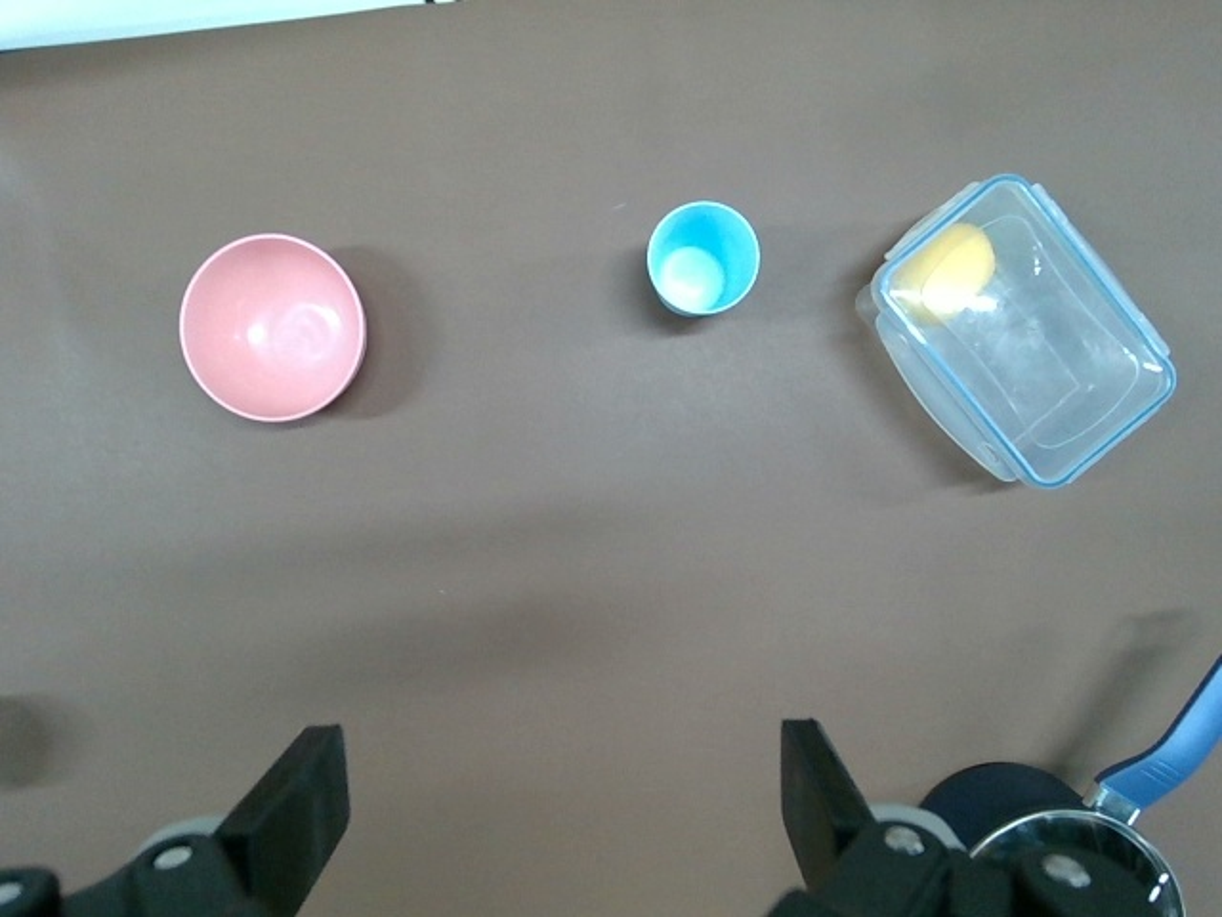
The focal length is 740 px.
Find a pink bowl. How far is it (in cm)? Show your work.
Location: (273, 319)
Opposite edges: (205, 262), (338, 394)
Size in the image = √((338 - 205)² + (394 - 262)²) = 187 px
Physical size ≈ 13.2 cm
Distance = focal length · physical size / size in the image = 740 · 13.2 / 187 = 52.2 cm
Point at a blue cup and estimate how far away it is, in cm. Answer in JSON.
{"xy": [701, 256], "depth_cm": 57.8}
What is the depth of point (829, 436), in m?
0.590
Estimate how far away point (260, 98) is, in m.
0.578
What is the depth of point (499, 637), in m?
0.597
